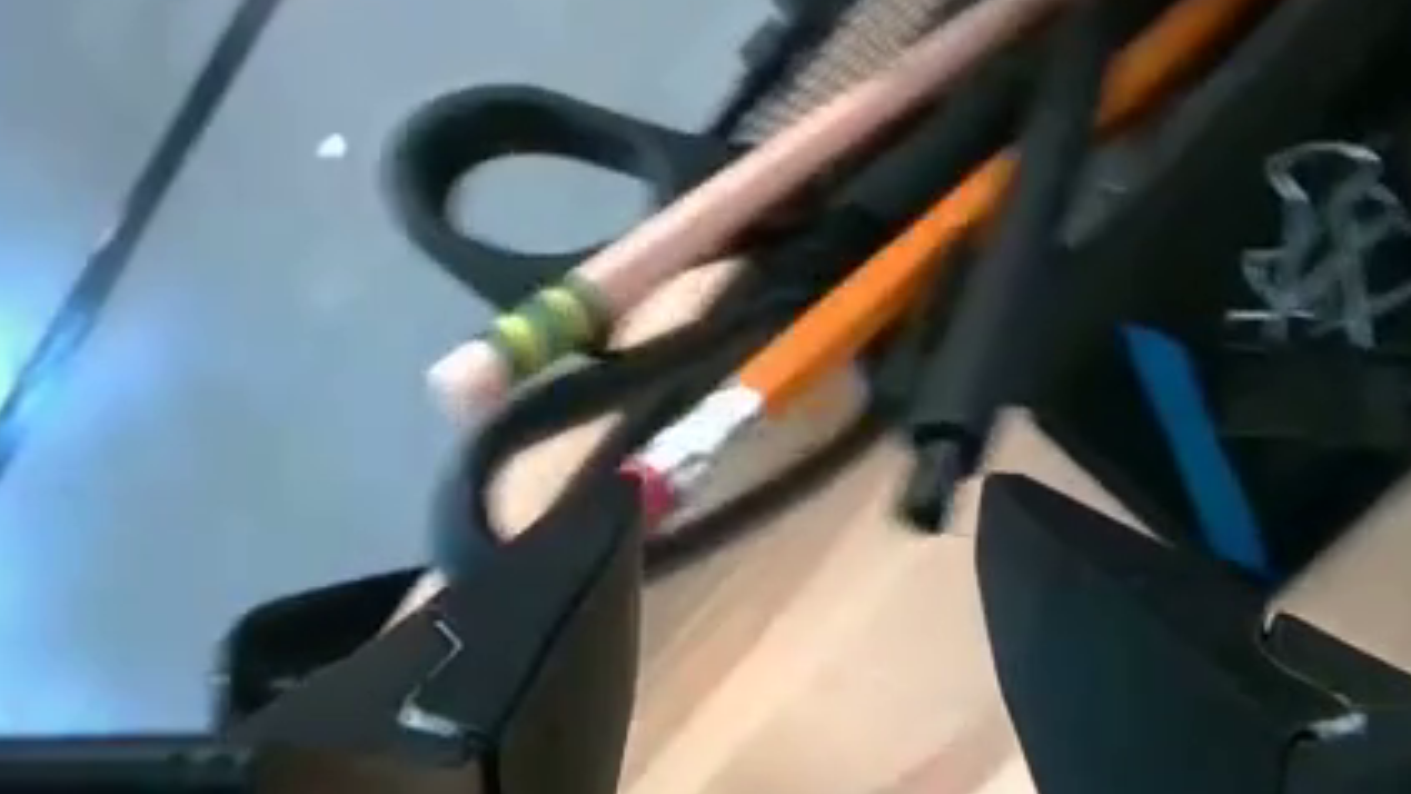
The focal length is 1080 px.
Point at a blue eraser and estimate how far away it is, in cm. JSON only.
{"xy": [1179, 415], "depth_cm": 21.4}
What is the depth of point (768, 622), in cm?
26.3
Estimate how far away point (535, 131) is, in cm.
14.6
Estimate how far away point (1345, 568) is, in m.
0.206
